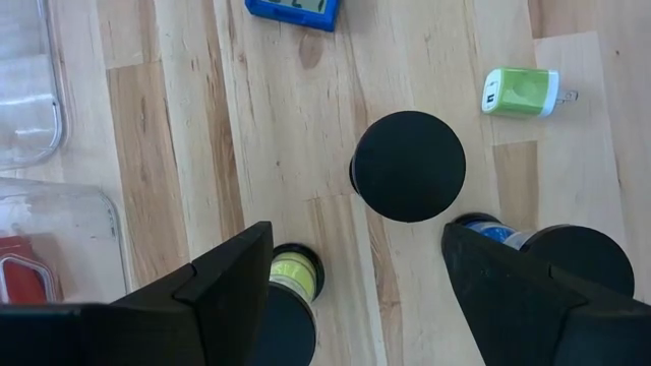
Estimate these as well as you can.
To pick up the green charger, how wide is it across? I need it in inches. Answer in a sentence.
Width-wise, the green charger comes in at 1.1 inches.

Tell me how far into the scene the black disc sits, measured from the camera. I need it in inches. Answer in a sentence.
The black disc lies at roughly 5.4 inches from the camera.

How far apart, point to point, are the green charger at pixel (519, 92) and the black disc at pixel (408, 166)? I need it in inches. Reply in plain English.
Straight-line distance, the green charger to the black disc: 4.7 inches.

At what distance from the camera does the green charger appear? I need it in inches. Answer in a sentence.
The distance between the lens and the green charger is 8.0 inches.

